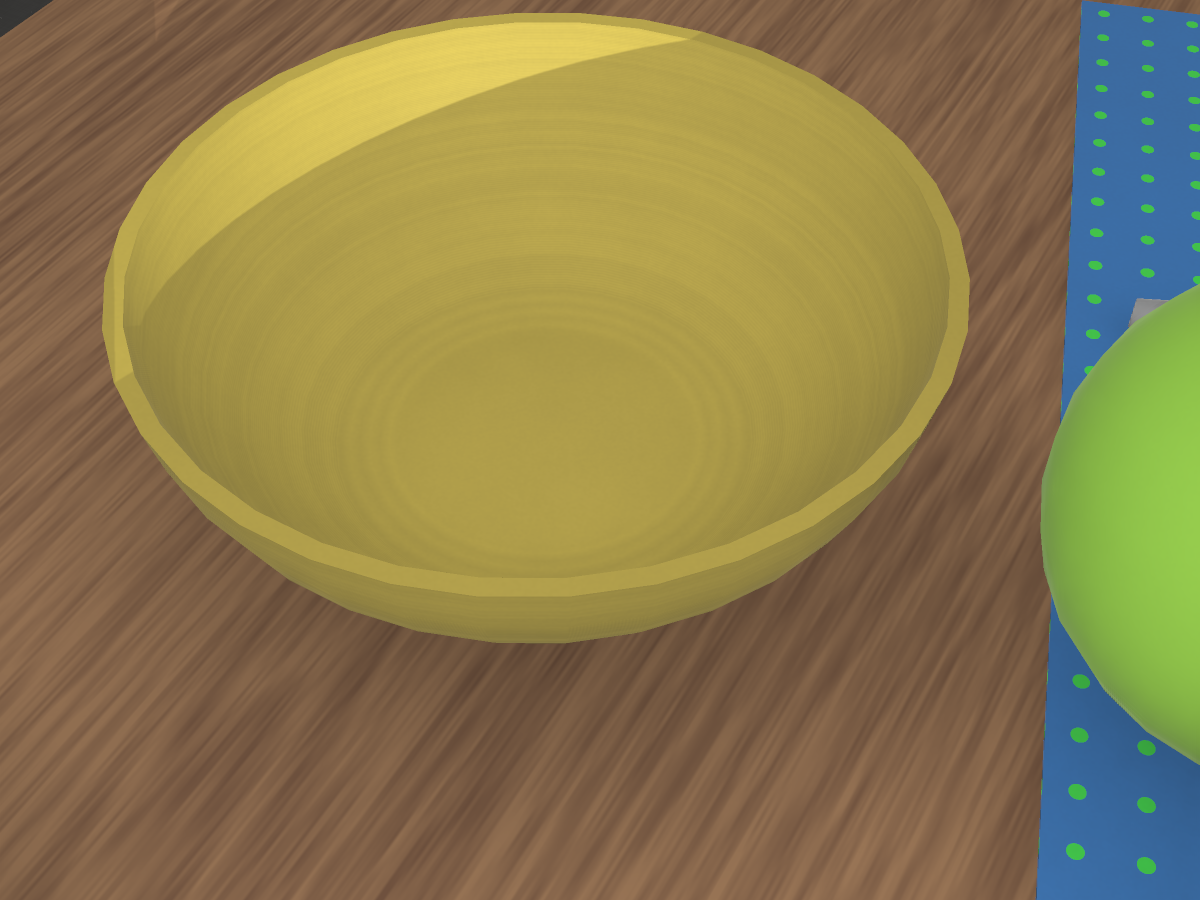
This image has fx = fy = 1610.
Prompt: Looking at the picture, what's the actual width of the bowl (centimetres)?
Response: around 12.7 cm

Prompt: Depth estimate for the bowl, please. Give it in centimetres.
Response: around 29.6 cm

